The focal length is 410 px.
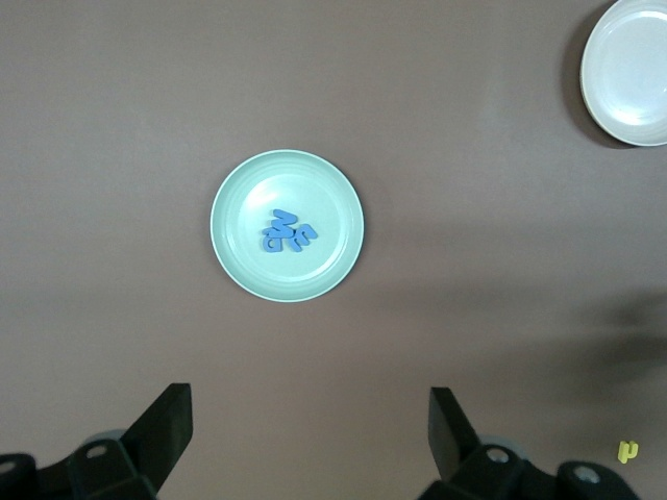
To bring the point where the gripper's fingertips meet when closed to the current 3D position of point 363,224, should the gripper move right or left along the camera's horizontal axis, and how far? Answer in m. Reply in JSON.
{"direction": "right", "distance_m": 0.045}

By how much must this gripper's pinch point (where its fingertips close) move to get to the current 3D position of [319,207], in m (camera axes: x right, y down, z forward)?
(-0.013, -0.125, 0.383)

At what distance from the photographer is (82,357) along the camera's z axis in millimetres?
568

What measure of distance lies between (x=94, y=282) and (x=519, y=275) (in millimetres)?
598

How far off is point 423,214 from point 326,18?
285 millimetres

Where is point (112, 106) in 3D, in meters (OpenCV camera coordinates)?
(-0.291, -0.191, 0.519)

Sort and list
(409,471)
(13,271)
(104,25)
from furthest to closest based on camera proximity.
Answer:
(409,471), (13,271), (104,25)

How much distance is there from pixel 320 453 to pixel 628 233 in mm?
558

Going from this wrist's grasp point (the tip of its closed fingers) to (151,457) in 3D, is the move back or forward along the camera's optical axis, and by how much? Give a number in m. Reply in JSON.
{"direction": "back", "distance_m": 0.046}

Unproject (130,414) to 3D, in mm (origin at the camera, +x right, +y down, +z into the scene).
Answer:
(-300, 233, 585)

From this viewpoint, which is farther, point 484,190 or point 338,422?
point 338,422

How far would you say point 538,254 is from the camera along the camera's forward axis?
578mm

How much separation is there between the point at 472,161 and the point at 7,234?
2.084 feet

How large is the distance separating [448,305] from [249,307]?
0.932 ft

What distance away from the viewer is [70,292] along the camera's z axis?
0.552 meters

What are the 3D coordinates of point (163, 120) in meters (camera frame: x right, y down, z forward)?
(-0.227, -0.175, 0.525)

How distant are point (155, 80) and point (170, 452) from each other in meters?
0.514

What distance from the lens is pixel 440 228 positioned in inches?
22.22

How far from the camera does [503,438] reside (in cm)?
61.9

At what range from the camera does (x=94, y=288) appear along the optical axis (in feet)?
1.815

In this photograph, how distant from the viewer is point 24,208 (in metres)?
0.532

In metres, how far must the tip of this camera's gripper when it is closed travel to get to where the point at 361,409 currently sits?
0.471

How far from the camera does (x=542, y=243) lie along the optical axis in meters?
0.575

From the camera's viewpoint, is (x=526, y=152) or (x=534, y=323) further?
(x=534, y=323)

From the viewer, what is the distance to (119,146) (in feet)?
1.728

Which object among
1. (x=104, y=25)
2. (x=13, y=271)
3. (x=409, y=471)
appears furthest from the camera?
(x=409, y=471)

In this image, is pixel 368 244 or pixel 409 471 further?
pixel 409 471
